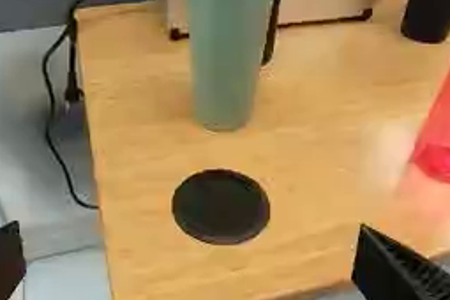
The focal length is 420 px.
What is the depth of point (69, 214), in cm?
109.8
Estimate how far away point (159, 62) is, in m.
0.61
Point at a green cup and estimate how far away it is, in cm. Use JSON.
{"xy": [223, 96], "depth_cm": 45.2}
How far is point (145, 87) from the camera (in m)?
0.56
